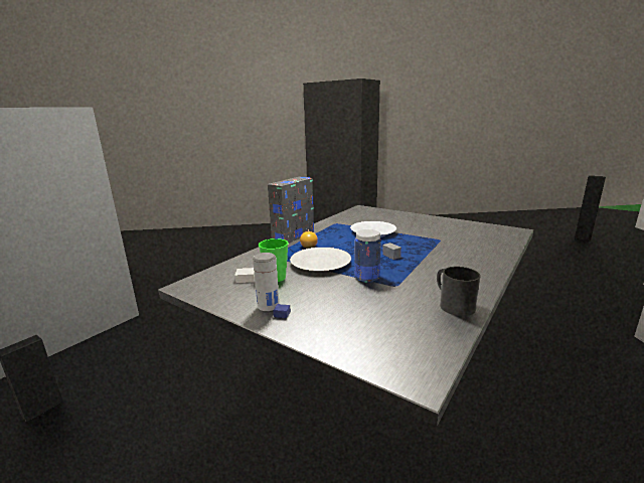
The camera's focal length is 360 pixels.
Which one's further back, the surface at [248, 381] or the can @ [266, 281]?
the surface at [248, 381]

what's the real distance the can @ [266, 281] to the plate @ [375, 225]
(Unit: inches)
28.2 inches

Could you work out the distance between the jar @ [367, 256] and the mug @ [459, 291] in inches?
9.9 inches

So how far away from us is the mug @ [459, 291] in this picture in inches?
31.8 inches

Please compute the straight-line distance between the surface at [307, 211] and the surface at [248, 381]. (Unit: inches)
35.5 inches

